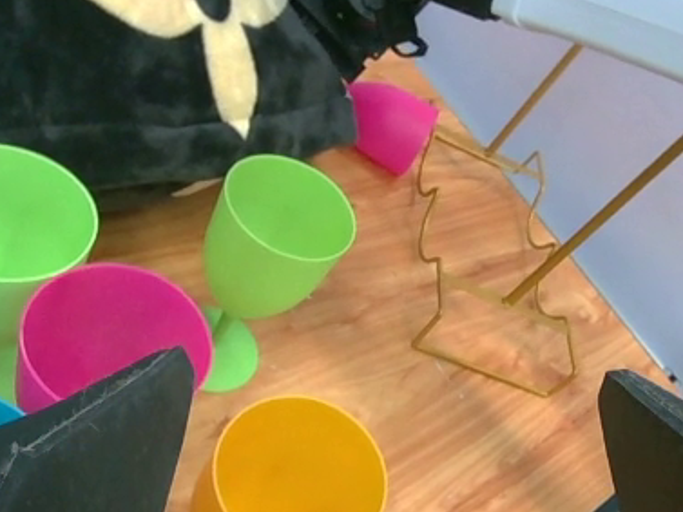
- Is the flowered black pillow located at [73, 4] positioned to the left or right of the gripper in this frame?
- The answer is left.
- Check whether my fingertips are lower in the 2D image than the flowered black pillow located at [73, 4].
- Yep.
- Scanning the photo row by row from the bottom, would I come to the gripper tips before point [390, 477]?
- Nope.
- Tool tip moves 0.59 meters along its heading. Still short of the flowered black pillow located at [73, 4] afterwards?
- nope
